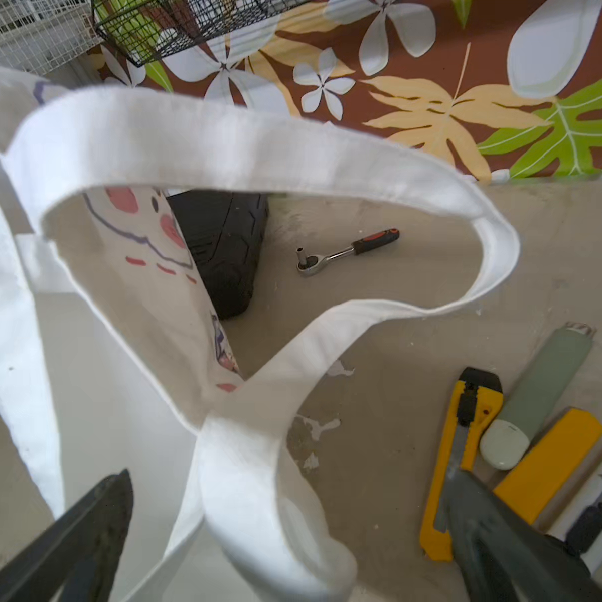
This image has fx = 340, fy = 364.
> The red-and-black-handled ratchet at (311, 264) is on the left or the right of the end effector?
Right.
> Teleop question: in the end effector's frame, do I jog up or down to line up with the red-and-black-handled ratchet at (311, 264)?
Go down.
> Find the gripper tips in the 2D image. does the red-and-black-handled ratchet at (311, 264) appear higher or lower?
In the 2D image, the red-and-black-handled ratchet at (311, 264) appears higher than the gripper tips.
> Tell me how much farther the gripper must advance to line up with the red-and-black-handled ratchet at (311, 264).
0.397 meters more.
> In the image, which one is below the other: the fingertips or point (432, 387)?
In the image, the fingertips are below point (432, 387).
